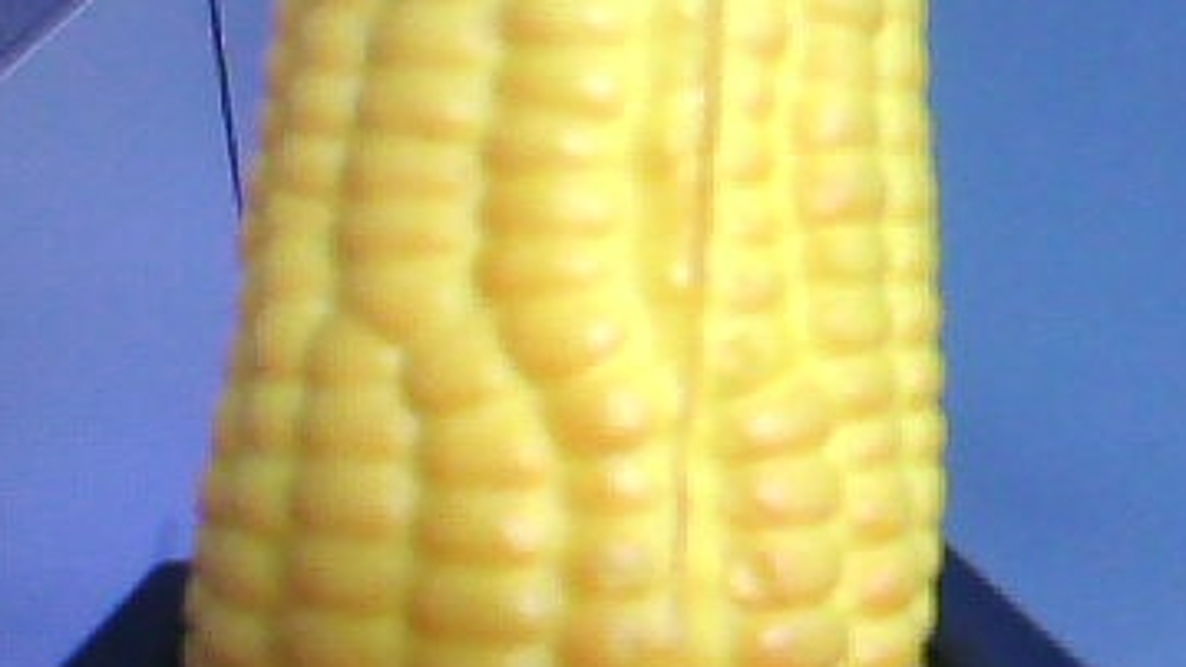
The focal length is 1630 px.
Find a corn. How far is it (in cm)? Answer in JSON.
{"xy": [566, 546], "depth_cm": 8.5}
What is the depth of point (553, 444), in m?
0.09
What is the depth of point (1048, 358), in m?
1.31
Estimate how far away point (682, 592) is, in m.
0.09
